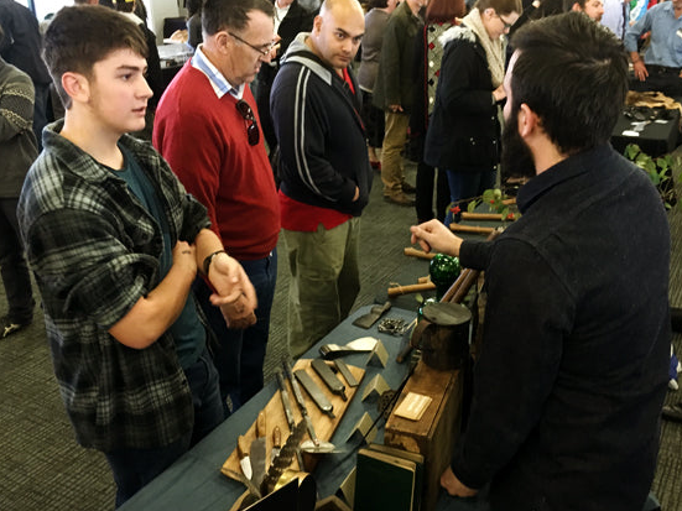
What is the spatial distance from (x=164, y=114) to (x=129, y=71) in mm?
626

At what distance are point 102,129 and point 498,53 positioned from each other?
2362mm

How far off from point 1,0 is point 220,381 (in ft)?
15.2

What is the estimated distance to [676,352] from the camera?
298 cm

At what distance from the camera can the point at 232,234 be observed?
6.60 ft

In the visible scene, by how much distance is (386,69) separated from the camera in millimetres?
4377

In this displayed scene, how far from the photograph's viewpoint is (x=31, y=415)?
2585mm

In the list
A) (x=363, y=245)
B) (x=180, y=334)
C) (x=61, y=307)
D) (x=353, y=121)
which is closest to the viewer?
(x=61, y=307)

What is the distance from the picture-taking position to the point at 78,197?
1.12 metres

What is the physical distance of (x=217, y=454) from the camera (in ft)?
4.44

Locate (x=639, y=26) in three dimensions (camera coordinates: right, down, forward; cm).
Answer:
(275, -211, 564)

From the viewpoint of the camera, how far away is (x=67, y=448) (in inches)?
94.1

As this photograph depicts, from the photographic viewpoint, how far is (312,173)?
2.22m

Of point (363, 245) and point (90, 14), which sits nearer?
point (90, 14)

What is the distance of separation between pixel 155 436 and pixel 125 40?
2.70 feet

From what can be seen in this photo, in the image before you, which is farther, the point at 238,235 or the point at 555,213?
the point at 238,235

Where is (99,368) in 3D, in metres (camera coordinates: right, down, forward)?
(-0.49, 0.23, 1.24)

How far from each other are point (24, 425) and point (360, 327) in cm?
158

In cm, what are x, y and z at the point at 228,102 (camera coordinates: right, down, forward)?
(-35, -47, 189)

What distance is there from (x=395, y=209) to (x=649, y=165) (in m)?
2.75

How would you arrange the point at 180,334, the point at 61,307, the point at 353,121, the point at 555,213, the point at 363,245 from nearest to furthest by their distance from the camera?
1. the point at 555,213
2. the point at 61,307
3. the point at 180,334
4. the point at 353,121
5. the point at 363,245

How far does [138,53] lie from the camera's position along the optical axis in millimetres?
1258

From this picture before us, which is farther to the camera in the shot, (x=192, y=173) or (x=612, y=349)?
(x=192, y=173)
